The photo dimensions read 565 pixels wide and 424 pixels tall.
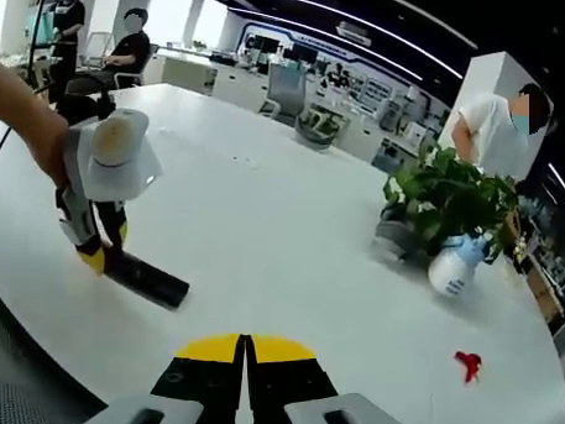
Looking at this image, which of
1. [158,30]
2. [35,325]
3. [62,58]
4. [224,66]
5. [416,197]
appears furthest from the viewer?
[158,30]

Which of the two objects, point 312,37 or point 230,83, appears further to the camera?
point 312,37

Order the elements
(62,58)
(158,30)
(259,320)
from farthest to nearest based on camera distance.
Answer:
(158,30) > (62,58) > (259,320)

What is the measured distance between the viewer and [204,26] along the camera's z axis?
15.139 feet

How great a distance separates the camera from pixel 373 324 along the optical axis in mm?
368

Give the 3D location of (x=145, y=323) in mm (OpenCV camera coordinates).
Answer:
(-147, 124, 238)

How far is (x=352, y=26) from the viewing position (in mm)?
4402

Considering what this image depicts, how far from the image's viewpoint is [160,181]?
18.29 inches

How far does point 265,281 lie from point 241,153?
17.23 inches

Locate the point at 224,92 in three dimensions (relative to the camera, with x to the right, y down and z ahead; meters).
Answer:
(-0.615, -1.351, 2.652)

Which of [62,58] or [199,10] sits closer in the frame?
[62,58]

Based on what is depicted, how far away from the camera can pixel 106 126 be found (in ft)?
0.48

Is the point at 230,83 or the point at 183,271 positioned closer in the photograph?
the point at 183,271

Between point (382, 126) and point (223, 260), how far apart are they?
3045mm

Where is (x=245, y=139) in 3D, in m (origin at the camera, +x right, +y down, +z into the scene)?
(-0.116, -0.237, 0.817)

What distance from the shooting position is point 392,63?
4.68 metres

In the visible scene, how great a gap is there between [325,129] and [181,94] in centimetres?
170.8

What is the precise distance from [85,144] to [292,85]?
246.3 centimetres

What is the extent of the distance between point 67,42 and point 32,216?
247.6 cm

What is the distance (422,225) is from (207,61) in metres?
3.23

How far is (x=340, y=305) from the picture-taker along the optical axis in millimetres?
377

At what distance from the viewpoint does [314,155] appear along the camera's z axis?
3.070ft

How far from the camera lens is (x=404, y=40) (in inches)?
147.93
